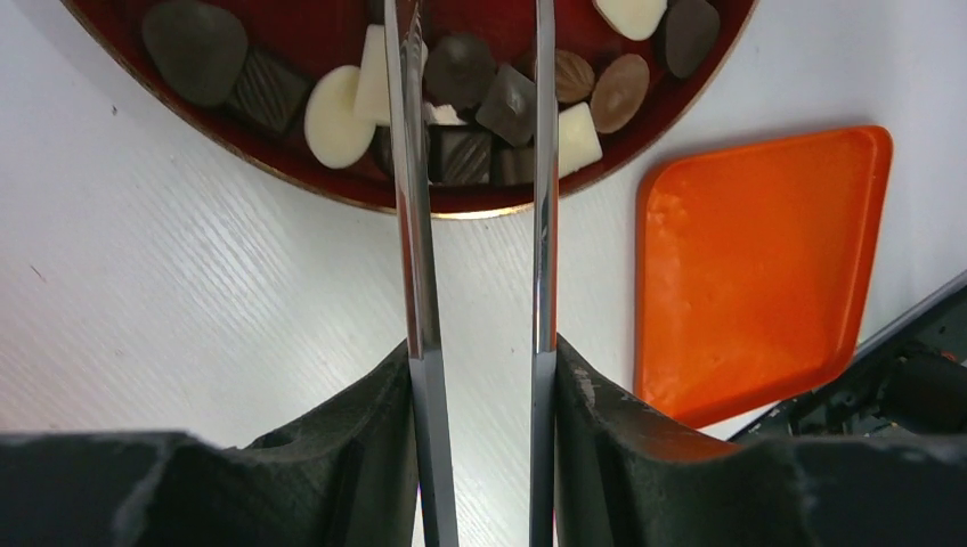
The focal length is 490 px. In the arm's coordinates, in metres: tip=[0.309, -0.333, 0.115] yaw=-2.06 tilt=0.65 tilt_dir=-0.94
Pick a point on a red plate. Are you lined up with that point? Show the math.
Red plate: at (310, 31)
Spot straight below the gripper: (420, 253)
Gap right in the picture: about -0.041 m
Gap up in the picture: about 0.096 m
Picture right, in the arm's axes = (cos(yaw), sin(yaw)) = (cos(-2.06), sin(-2.06)) = (-0.470, -0.883)
Picture up, in the arm's axes = (-sin(yaw), cos(yaw)) = (0.883, -0.470)
Move = gap right * picture right + gap up * picture up = -0.041 * (-0.470, -0.883) + 0.096 * (0.883, -0.470) = (0.104, -0.009) m
Target = tip + move = (0.309, -0.333) + (0.104, -0.009) = (0.413, -0.342) m
Distance to move = sqrt(0.104^2 + (-0.009)^2) = 0.104 m
Lined up (within 0.02 m)? 0.104 >= 0.02, so no
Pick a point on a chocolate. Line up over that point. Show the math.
Chocolate: at (623, 84)
Spot straight below the gripper: (420, 253)
Gap right in the picture: about 0.094 m
Gap up in the picture: about 0.077 m
Picture right, in the arm's axes = (cos(yaw), sin(yaw)) = (cos(-2.06), sin(-2.06)) = (-0.470, -0.883)
Picture up, in the arm's axes = (-sin(yaw), cos(yaw)) = (0.883, -0.470)
Move = gap right * picture right + gap up * picture up = 0.094 * (-0.470, -0.883) + 0.077 * (0.883, -0.470) = (0.024, -0.119) m
Target = tip + move = (0.309, -0.333) + (0.024, -0.119) = (0.333, -0.452) m
Distance to move = sqrt(0.024^2 + (-0.119)^2) = 0.121 m
Lined up before moving (within 0.02 m)? 0.121 >= 0.02, so no
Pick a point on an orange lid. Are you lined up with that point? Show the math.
Orange lid: at (760, 211)
Spot straight below the gripper: (420, 253)
Gap right in the picture: about 0.209 m
Gap up in the picture: about 0.007 m
Picture right, in the arm's axes = (cos(yaw), sin(yaw)) = (cos(-2.06), sin(-2.06)) = (-0.470, -0.883)
Picture up, in the arm's axes = (-sin(yaw), cos(yaw)) = (0.883, -0.470)
Move = gap right * picture right + gap up * picture up = 0.209 * (-0.470, -0.883) + 0.007 * (0.883, -0.470) = (-0.092, -0.188) m
Target = tip + move = (0.309, -0.333) + (-0.092, -0.188) = (0.217, -0.521) m
Distance to move = sqrt((-0.092)^2 + (-0.188)^2) = 0.209 m
Lined up (within 0.02 m)? 0.209 >= 0.02, so no
